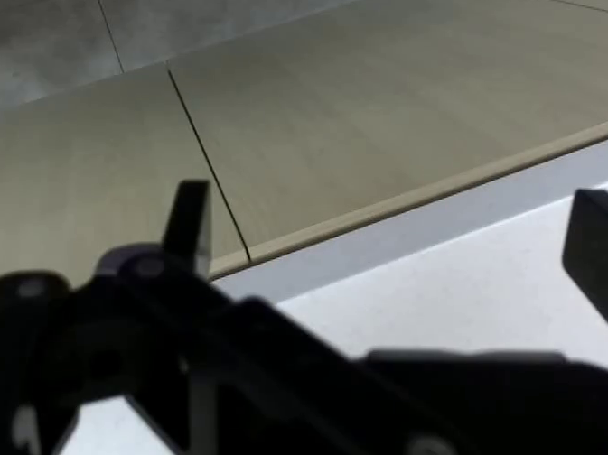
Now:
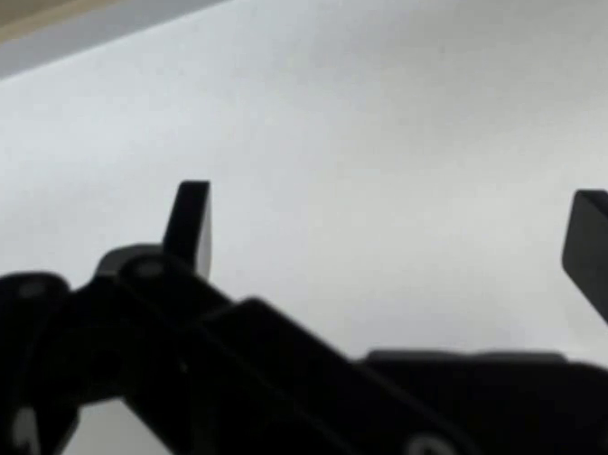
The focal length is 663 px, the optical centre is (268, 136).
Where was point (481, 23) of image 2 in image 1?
hidden
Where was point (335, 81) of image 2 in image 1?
out of view
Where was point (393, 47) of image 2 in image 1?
hidden
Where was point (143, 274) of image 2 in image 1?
on the gripper
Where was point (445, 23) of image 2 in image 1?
hidden
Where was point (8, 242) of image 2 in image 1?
out of view
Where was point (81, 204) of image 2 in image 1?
out of view
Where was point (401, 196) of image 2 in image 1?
out of view
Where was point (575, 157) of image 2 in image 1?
out of view
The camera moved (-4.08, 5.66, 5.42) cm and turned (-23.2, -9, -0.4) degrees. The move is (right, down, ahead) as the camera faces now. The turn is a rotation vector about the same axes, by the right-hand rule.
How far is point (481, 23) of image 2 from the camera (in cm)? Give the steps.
Same point in image 1: hidden, so can't triangulate
Depth by eye: about 38.6 cm
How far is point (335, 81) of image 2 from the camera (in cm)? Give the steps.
Same point in image 1: out of view, so can't triangulate
Depth by eye: about 40.3 cm
